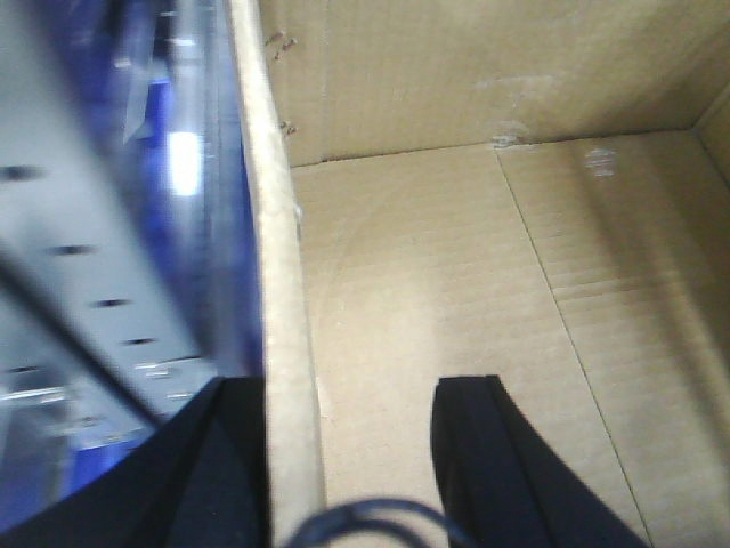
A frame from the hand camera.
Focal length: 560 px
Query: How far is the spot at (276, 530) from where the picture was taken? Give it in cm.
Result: 7.5 centimeters
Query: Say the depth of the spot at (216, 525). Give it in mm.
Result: 79 millimeters
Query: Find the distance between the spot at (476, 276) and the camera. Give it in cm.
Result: 31.6 centimeters
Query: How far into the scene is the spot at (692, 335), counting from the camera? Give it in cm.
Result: 31.0 centimeters
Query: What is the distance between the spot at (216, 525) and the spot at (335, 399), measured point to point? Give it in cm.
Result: 20.9 centimeters
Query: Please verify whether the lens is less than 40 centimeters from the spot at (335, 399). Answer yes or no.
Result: yes
